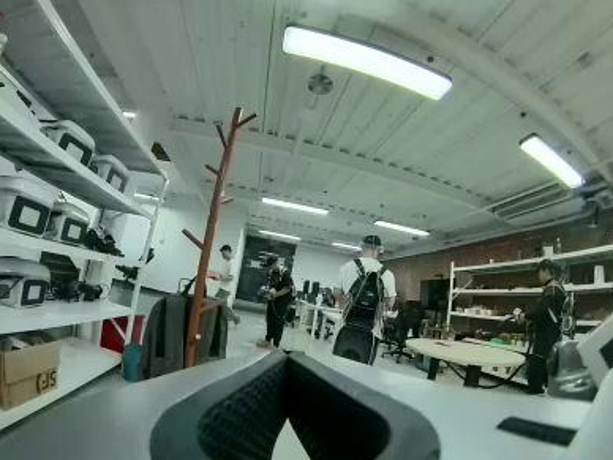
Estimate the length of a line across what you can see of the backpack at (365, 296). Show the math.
Actual span ≈ 39.1 cm
Edge pixels: (360, 323), (370, 272)
Span in the image = √((370 - 360)² + (323 - 272)²) = 52 px
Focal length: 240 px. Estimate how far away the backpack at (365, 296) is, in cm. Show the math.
Depth = focal length · actual span / span in the image = 240 · 39.1 / 52 = 180.5 cm
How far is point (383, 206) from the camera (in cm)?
422.5
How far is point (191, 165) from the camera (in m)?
3.83
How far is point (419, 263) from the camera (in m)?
5.27
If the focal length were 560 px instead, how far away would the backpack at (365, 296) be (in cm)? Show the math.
Depth = focal length · actual span / span in the image = 560 · 39.1 / 52 = 421.1 cm
